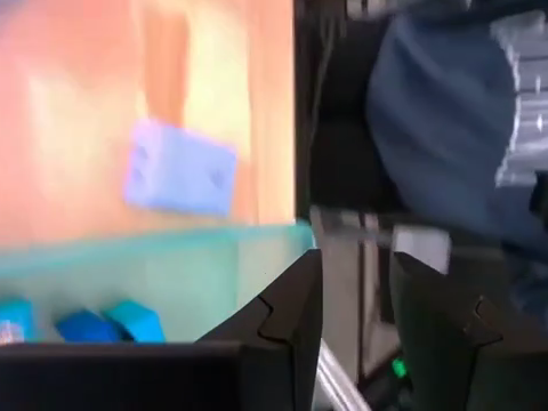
how far to the blue block near [182, 166] from the fingertips
Answer in metres. Answer: That's about 0.147 m.
